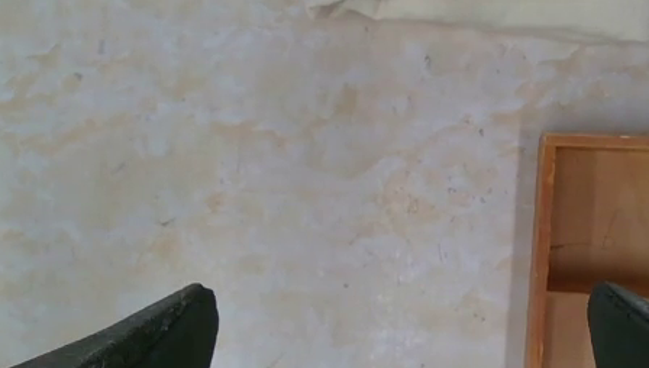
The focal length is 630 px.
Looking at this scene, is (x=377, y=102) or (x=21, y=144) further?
(x=21, y=144)

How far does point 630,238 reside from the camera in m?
0.359

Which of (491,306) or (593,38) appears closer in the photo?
(593,38)

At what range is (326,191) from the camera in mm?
414

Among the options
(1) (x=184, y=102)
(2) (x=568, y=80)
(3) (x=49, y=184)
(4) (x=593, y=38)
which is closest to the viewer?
(4) (x=593, y=38)

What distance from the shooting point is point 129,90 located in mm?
449

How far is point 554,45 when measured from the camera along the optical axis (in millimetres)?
373

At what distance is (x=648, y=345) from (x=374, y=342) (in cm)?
31.5

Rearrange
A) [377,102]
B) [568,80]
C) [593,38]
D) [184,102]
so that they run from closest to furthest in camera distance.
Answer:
[593,38], [568,80], [377,102], [184,102]

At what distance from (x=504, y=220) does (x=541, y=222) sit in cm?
5.2

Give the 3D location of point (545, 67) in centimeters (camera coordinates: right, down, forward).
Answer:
(13.7, -7.2, 37.5)

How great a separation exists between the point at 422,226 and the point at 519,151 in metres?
0.078

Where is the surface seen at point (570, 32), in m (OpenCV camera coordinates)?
(0.140, -0.086, 0.343)

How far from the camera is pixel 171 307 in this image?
0.412 ft

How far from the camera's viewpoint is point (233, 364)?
434 millimetres

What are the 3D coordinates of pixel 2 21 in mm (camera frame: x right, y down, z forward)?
(-220, -112, 473)

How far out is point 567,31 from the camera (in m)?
0.339

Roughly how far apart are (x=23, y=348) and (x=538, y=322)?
36.3cm

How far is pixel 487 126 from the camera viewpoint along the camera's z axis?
385 mm

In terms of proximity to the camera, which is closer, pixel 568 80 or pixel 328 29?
pixel 568 80

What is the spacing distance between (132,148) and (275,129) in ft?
0.336

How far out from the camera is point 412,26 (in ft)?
1.300

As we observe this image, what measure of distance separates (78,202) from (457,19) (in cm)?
28.8
